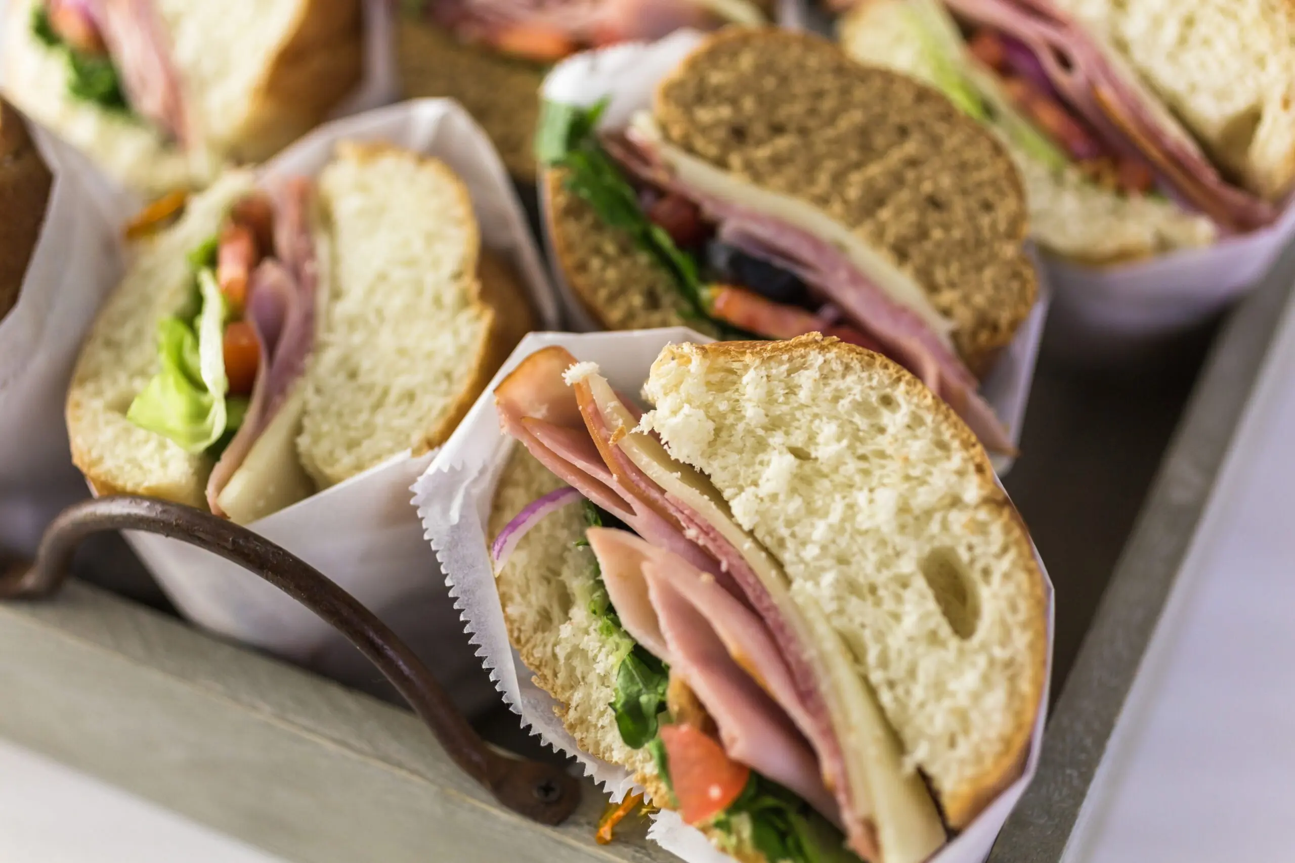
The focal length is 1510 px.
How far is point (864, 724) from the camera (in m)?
0.231
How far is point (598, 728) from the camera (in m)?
0.258
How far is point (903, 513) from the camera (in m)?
0.239
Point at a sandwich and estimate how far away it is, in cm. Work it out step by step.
Location: (796, 211)
Opposite edges: (536, 145), (1034, 269)
Size in pixels = sqrt((1034 - 536)^2 + (269 - 145)^2) = 513 px
Actual size ≈ 10.5 cm
Depth = focal length * actual size / size in pixels = 1510 * 10.5 / 513 = 30.9 cm
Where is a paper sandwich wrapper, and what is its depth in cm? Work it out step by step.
Location: (380, 493)
Opposite edges: (297, 659), (463, 110)
Size in pixels = sqrt((463 - 297)^2 + (659 - 110)^2) = 574 px
Actual size ≈ 11.2 cm
Depth = focal length * actual size / size in pixels = 1510 * 11.2 / 574 = 29.5 cm
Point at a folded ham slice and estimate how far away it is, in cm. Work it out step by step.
Location: (833, 285)
Opposite edges: (623, 133), (1011, 444)
Size in pixels = sqrt((1011 - 623)^2 + (444 - 133)^2) = 497 px
Actual size ≈ 9.8 cm
Depth = focal length * actual size / size in pixels = 1510 * 9.8 / 497 = 29.8 cm
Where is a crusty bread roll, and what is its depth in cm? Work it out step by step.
Location: (834, 551)
Opposite edges: (516, 447), (1044, 648)
Size in pixels = sqrt((1044 - 516)^2 + (648 - 447)^2) = 565 px
Actual size ≈ 9.0 cm
Depth = focal length * actual size / size in pixels = 1510 * 9.0 / 565 = 24.1 cm
